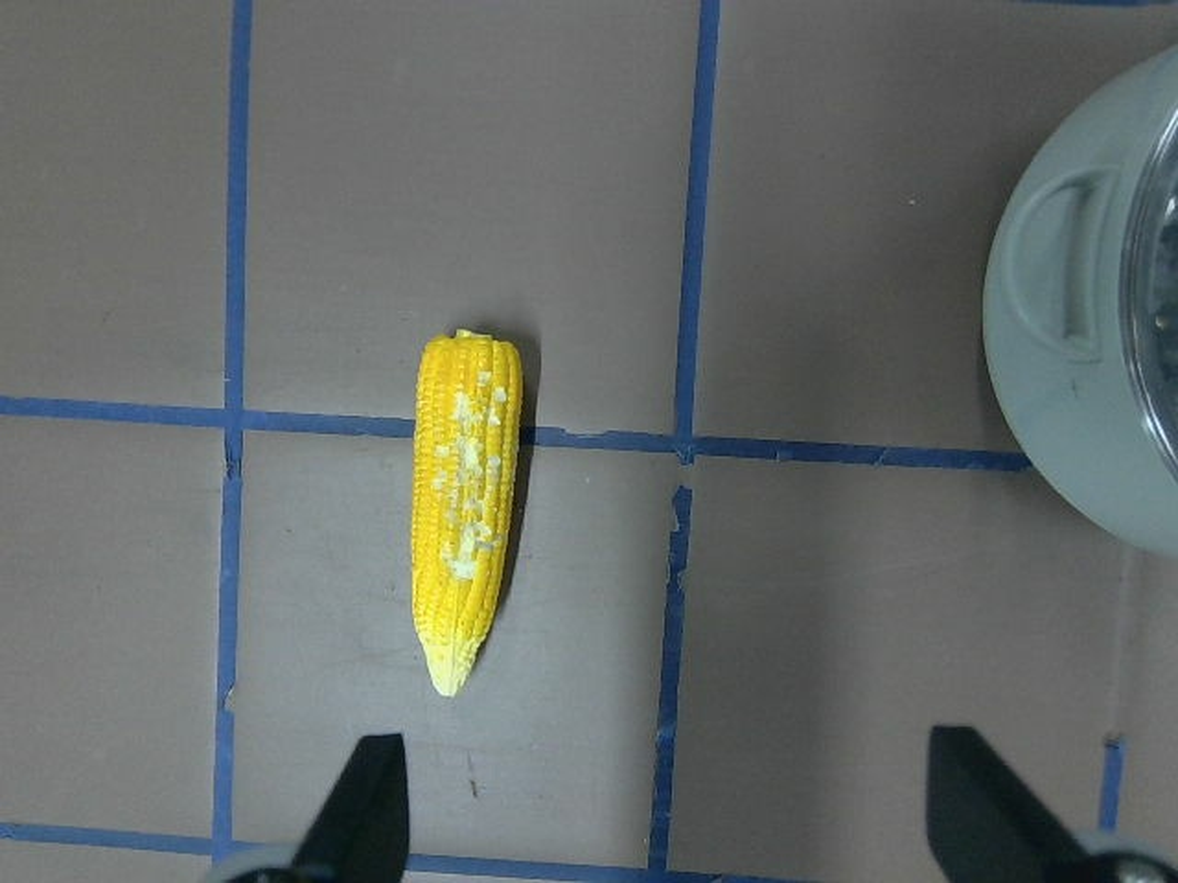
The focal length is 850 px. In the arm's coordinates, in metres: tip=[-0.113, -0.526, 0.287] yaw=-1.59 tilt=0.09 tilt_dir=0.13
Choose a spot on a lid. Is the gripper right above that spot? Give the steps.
Lid: pixel (1151, 243)
Where the gripper would land: (629, 538)
Error right in the image ≈ 0.186 m
Error up in the image ≈ 0.122 m
Image right, in the arm's axes = (cos(yaw), sin(yaw)) = (cos(-1.59), sin(-1.59)) = (-0.019, -1.000)
Image up, in the arm's axes = (-sin(yaw), cos(yaw)) = (1.000, -0.019)
Move = error right × image right + error up × image up = 0.186 × (-0.019, -1.000) + 0.122 × (1.000, -0.019) = (0.118, -0.188) m
New position = tip + move = (-0.113, -0.526) + (0.118, -0.188) = (0.005, -0.714) m
Distance to move = √(0.118² + (-0.188)²) = 0.222 m
Lined up (within 0.02 m)? 0.222 ≥ 0.02, so no
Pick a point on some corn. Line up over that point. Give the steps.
Corn: pixel (468, 378)
Where the gripper would land: (629, 538)
Error right in the image ≈ -0.076 m
Error up in the image ≈ 0.084 m
Image right, in the arm's axes = (cos(yaw), sin(yaw)) = (cos(-1.59), sin(-1.59)) = (-0.019, -1.000)
Image up, in the arm's axes = (-sin(yaw), cos(yaw)) = (1.000, -0.019)
Move = error right × image right + error up × image up = -0.076 × (-0.019, -1.000) + 0.084 × (1.000, -0.019) = (0.085, 0.074) m
New position = tip + move = (-0.113, -0.526) + (0.085, 0.074) = (-0.028, -0.452) m
Distance to move = √(0.085² + 0.074²) = 0.113 m
Lined up before the move (within 0.02 m)? 0.113 ≥ 0.02, so no
